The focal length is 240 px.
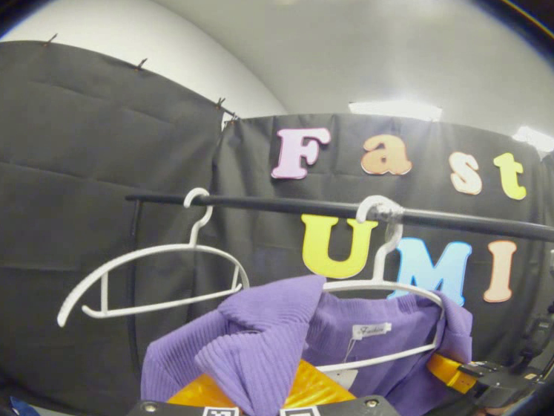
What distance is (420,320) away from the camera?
245 millimetres

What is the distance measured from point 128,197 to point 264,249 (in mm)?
718

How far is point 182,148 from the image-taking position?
1182mm

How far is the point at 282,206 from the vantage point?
0.29 m

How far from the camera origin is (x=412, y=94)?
2481 millimetres

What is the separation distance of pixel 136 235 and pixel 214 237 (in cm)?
64.5

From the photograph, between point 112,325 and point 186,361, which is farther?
point 112,325

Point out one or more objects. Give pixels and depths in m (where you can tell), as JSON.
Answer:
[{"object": "black rail", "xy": [446, 218], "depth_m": 0.208}, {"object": "empty white hanger", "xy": [150, 280]}, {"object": "purple sweater", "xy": [253, 351]}]

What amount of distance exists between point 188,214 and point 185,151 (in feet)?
1.30

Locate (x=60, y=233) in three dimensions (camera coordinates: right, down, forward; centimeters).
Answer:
(-78.4, 8.5, 59.1)

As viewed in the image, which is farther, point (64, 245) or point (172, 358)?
point (64, 245)

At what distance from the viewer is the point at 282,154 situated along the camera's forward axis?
4.138 ft

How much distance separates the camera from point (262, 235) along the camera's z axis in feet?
3.63

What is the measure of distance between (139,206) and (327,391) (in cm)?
53.3

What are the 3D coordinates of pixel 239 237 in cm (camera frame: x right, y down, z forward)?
(-17.8, 15.7, 110.2)

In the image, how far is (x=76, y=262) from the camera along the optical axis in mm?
628

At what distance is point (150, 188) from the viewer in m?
0.99

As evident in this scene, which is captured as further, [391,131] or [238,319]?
[391,131]
